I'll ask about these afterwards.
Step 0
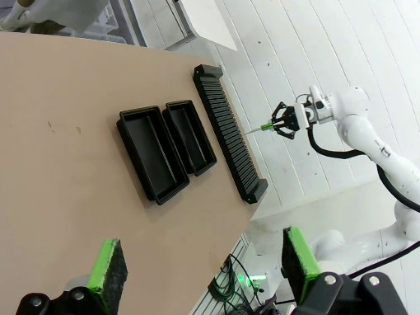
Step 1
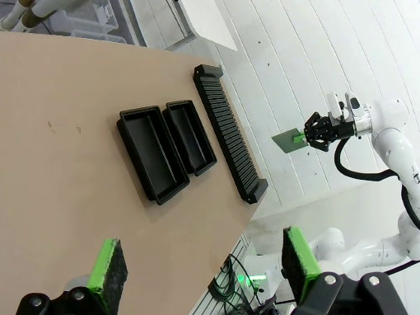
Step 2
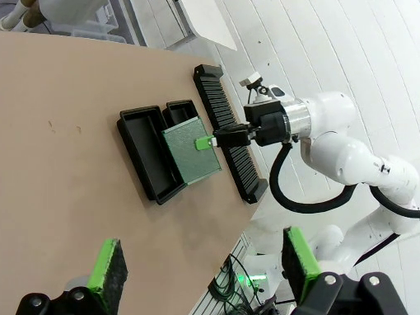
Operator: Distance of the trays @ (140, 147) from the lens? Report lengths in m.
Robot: 0.59
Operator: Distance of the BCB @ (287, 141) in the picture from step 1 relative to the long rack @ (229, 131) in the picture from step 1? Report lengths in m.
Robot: 0.23
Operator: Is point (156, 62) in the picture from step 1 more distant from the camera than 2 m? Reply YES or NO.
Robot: NO
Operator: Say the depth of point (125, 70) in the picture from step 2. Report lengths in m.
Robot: 0.63
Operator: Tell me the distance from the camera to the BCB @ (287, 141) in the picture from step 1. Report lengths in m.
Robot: 0.84
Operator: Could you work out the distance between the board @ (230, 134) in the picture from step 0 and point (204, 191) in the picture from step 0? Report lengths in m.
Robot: 0.30
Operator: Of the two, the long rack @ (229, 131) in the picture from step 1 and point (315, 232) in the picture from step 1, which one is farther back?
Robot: point (315, 232) in the picture from step 1
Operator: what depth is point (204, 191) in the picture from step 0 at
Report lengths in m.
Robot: 0.76
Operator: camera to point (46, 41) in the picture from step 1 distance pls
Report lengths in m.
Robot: 0.44
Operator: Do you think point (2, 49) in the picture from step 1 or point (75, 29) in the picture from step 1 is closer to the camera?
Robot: point (2, 49) in the picture from step 1
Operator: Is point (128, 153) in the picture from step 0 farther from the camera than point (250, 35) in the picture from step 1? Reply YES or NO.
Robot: NO
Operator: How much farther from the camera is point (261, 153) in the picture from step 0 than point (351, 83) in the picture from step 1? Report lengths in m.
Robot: 0.33
